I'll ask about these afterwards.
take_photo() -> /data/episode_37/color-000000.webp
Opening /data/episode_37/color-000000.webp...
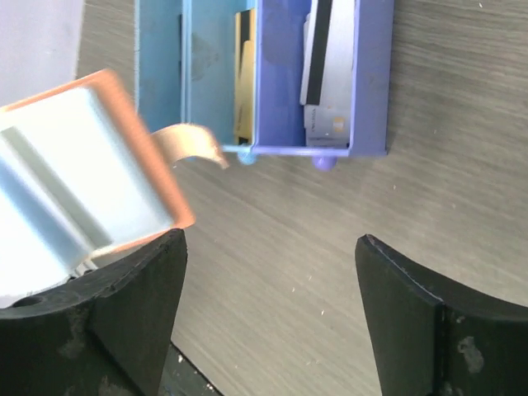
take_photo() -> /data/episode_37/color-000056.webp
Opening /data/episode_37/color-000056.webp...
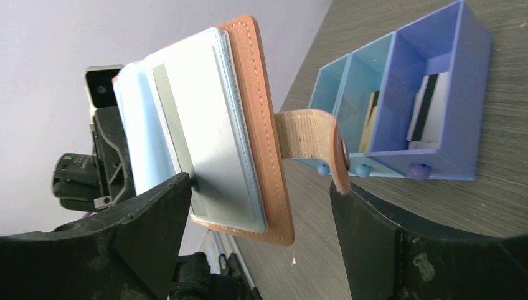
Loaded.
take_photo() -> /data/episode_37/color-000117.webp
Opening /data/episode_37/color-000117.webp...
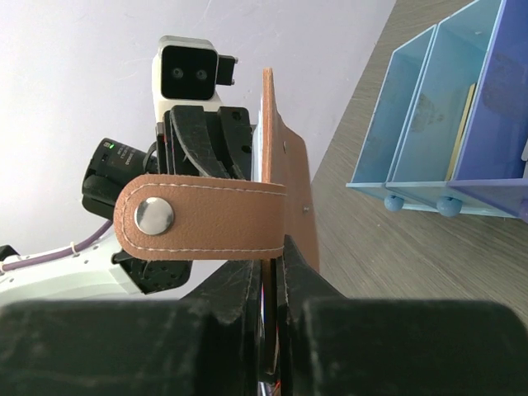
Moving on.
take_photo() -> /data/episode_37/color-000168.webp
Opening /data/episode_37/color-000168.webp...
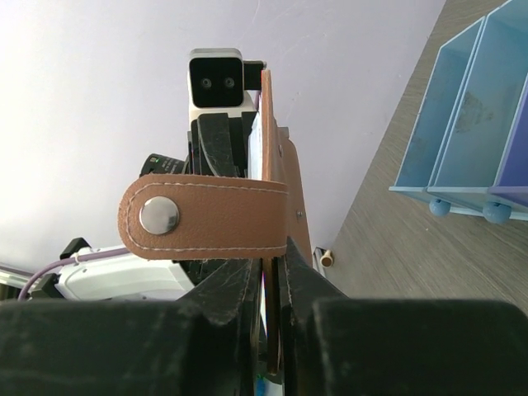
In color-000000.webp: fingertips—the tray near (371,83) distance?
Around 5.6 inches
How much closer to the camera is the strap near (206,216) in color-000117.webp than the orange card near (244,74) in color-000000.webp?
9.4 inches
